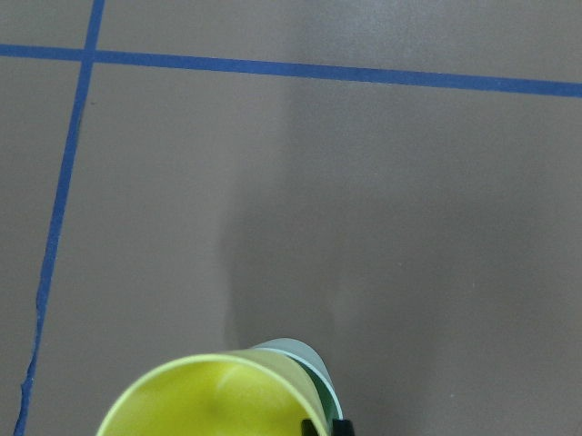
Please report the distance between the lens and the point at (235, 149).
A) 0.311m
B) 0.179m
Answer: A) 0.311m
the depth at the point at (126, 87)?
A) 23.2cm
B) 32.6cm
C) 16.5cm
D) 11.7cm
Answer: B) 32.6cm
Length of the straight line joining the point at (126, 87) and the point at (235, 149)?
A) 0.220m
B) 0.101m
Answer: B) 0.101m
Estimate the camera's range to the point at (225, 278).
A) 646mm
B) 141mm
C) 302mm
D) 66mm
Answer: C) 302mm
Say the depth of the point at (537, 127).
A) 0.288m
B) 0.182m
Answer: A) 0.288m
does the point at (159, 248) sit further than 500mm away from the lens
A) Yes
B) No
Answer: B) No
